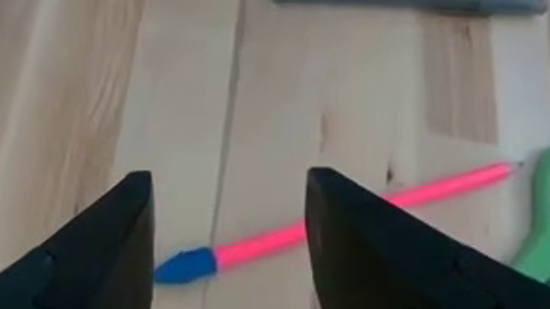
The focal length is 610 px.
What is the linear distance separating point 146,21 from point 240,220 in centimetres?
9.6

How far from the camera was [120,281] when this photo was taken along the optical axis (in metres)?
0.072

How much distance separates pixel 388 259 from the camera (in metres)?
0.077

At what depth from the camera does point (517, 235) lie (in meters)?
0.295

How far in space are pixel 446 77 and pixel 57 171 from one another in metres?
0.190

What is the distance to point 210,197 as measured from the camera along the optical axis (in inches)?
9.81

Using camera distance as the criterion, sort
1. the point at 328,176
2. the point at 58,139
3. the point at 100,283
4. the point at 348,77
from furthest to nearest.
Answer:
the point at 348,77, the point at 58,139, the point at 328,176, the point at 100,283

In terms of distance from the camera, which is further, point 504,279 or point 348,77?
point 348,77

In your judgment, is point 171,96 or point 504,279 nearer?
point 504,279

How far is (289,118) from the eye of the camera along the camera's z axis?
0.272 meters

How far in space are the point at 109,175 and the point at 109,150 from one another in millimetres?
10

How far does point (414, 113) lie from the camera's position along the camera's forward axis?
296 mm

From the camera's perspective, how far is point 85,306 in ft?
0.198

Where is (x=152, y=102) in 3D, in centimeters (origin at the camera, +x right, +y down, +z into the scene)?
(-5.2, -2.2, 25.2)

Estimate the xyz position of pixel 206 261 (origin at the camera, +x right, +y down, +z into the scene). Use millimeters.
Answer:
(-27, 40, 234)

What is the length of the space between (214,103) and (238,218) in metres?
0.050

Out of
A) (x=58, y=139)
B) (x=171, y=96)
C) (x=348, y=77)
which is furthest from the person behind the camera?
(x=348, y=77)

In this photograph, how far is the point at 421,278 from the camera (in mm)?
72

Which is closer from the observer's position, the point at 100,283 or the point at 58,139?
the point at 100,283

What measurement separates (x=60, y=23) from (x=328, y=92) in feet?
0.406

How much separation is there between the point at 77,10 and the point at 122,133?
0.196 feet

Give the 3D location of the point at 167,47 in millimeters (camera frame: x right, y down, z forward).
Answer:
(-48, -47, 261)

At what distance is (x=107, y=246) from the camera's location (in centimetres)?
7.4
